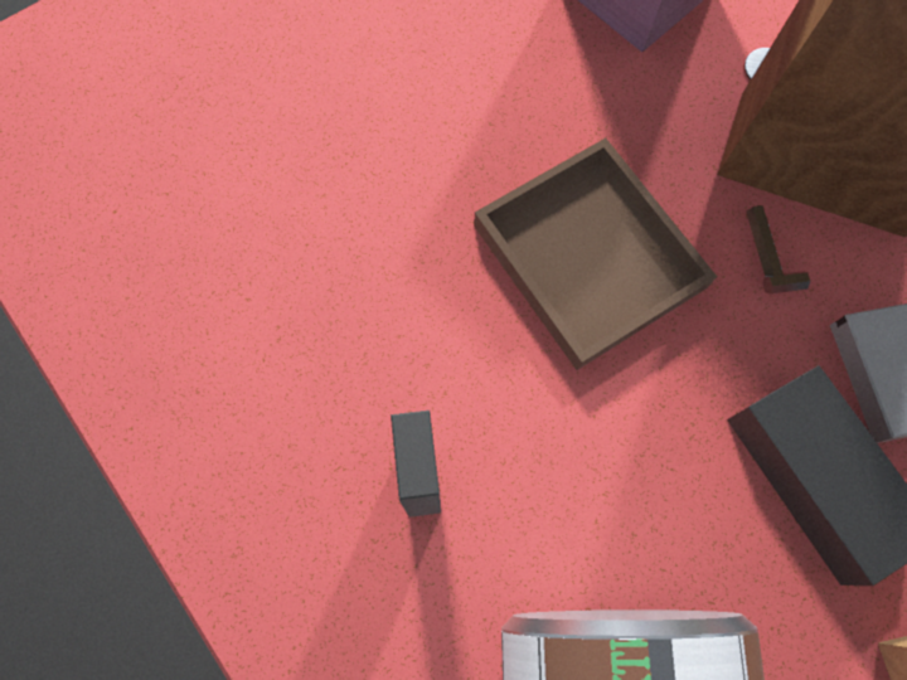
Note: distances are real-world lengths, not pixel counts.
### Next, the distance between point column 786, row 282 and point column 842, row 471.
Approximately 9 centimeters.

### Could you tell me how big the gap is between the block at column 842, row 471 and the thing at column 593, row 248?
Approximately 5 centimeters.

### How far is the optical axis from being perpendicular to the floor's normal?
Approximately 72 deg.

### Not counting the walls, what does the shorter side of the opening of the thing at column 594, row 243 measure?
Approximately 7 centimeters.

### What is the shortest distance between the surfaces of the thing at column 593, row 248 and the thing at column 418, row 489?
Approximately 7 centimeters.

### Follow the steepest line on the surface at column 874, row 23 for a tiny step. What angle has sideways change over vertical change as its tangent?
Approximately 0 deg.

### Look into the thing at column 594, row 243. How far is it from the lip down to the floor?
Approximately 1 centimeter.

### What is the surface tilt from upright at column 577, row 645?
Approximately 60 deg.

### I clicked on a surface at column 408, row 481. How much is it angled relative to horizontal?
Approximately 0 deg.

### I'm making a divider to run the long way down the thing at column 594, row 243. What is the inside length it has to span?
Approximately 8 centimeters.

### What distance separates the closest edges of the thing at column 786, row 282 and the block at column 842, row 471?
Approximately 4 centimeters.

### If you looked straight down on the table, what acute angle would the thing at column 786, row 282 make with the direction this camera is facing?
Approximately 10 deg.

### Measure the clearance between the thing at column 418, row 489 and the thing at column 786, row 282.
Approximately 17 centimeters.

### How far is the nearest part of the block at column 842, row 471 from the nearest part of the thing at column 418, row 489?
Approximately 13 centimeters.

